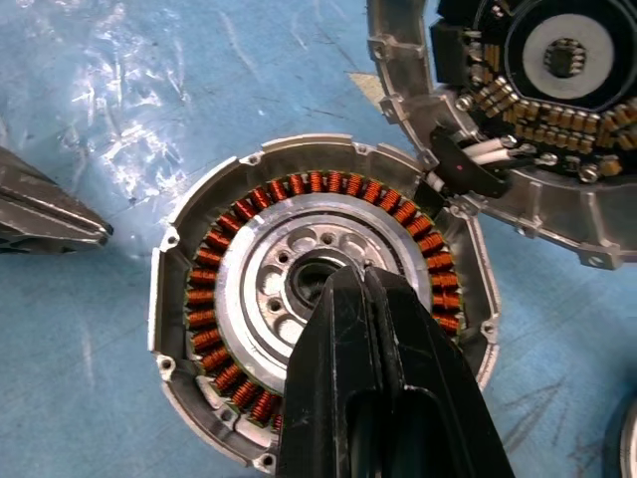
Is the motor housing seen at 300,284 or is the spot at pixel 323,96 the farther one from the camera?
The spot at pixel 323,96.
